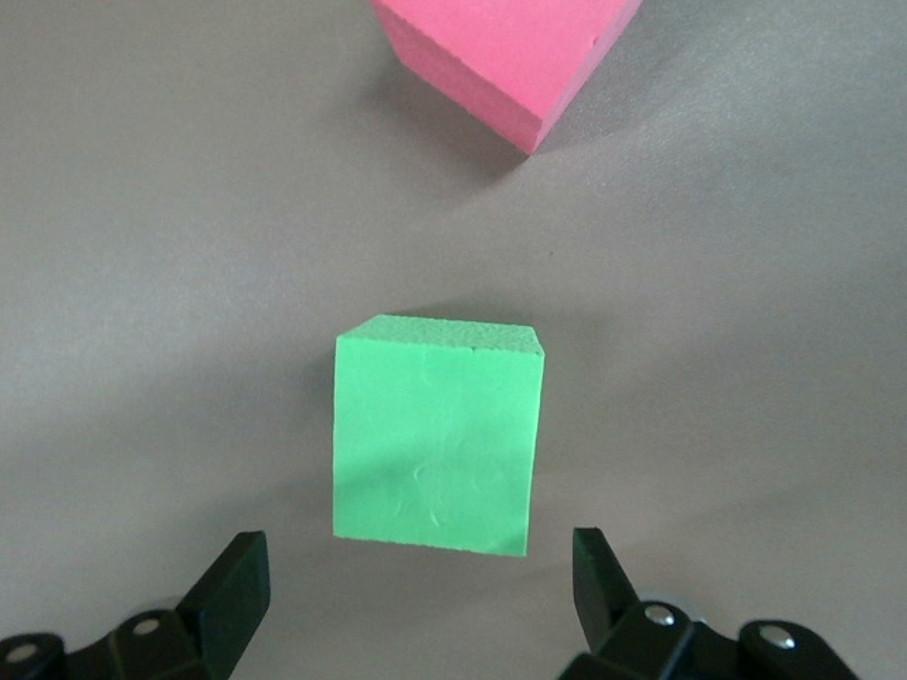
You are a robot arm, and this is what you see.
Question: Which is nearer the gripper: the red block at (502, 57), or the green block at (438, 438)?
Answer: The green block.

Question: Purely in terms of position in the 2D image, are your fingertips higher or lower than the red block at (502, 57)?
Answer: Lower.

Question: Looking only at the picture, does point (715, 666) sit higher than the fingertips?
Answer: No.

